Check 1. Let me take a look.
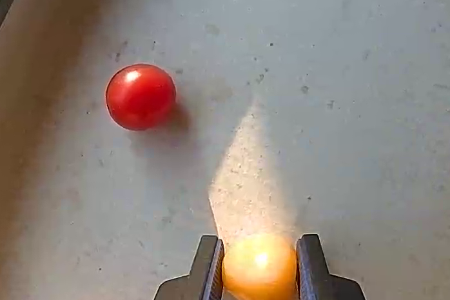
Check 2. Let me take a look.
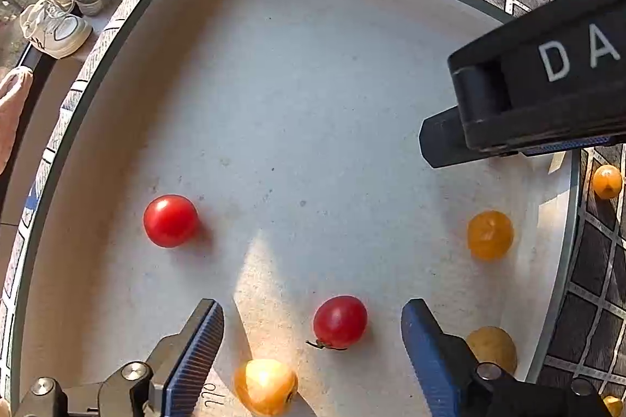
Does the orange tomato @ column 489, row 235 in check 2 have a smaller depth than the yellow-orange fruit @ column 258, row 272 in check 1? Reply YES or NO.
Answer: NO
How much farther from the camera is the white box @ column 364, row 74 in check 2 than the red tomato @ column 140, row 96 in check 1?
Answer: 36 mm
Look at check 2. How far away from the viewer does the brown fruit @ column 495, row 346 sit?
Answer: about 117 mm
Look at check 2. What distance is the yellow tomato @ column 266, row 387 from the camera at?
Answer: about 111 mm
